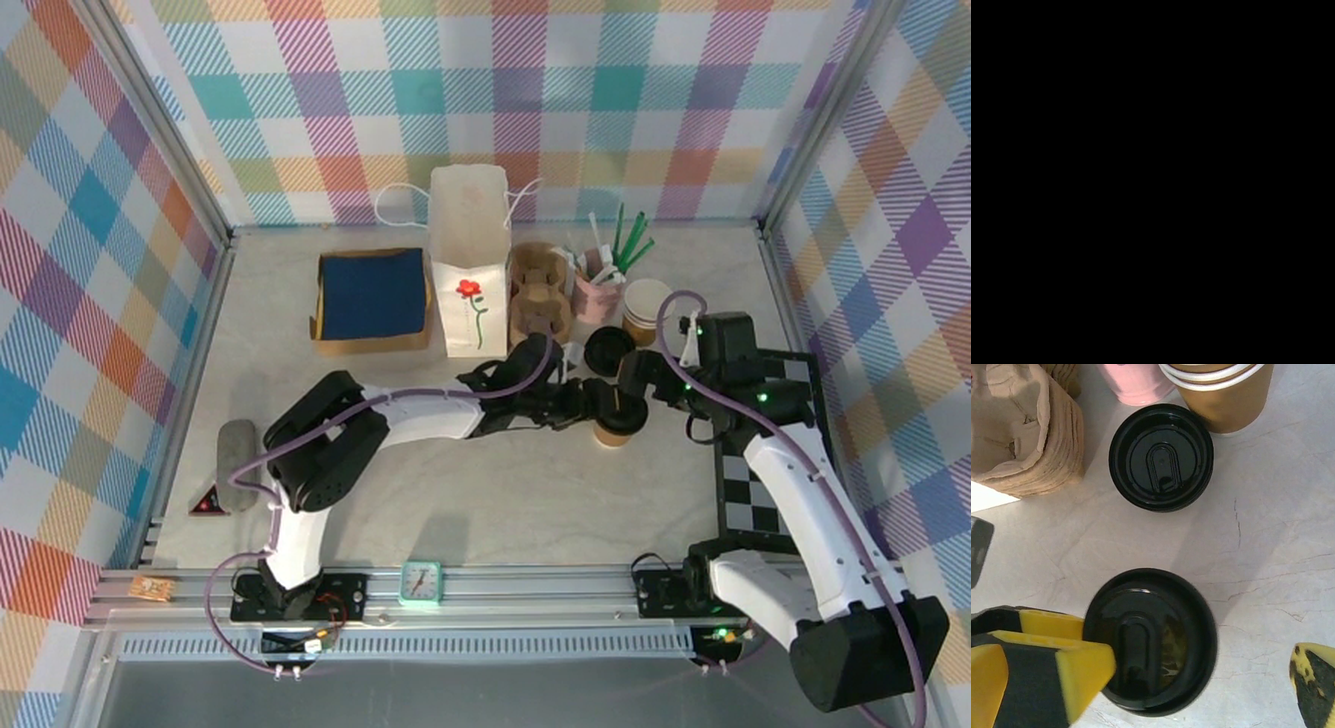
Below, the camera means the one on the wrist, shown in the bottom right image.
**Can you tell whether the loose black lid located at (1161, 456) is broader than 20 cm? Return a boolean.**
false

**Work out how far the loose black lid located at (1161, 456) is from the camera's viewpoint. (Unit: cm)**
Close to 26.9 cm.

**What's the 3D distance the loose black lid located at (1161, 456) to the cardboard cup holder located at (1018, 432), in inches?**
6.1 in

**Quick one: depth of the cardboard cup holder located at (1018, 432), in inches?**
About 12.0 in from the camera.

